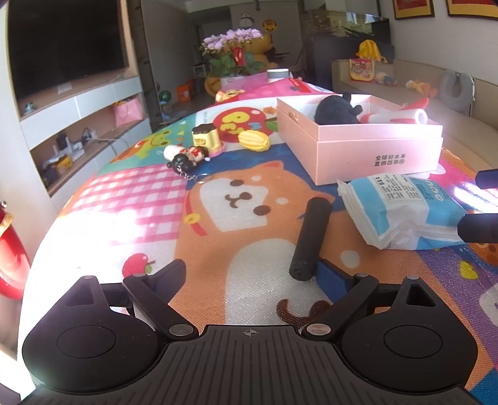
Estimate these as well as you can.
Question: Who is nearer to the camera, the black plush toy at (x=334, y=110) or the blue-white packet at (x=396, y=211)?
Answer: The blue-white packet, I think.

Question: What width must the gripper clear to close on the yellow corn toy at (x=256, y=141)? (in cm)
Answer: It measures about 3.0 cm.

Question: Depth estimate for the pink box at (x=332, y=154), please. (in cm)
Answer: It's roughly 22.9 cm from the lens.

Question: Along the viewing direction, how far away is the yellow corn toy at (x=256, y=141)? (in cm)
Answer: The yellow corn toy at (x=256, y=141) sits about 33.0 cm away.

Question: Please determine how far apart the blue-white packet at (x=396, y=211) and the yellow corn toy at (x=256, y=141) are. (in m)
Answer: It comes to 0.232 m.

